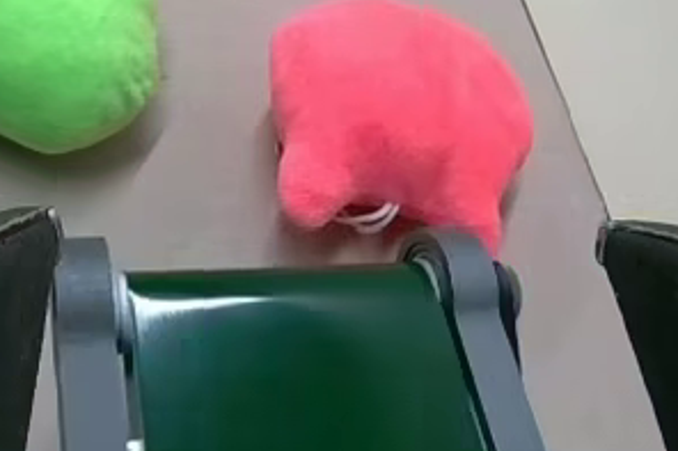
Q: Not the length, the width: how wide is the pink plush in m? A rough figure will do. Answer in a sentence.
A: A gripper closing on the pink plush needs an opening of about 0.09 meters.
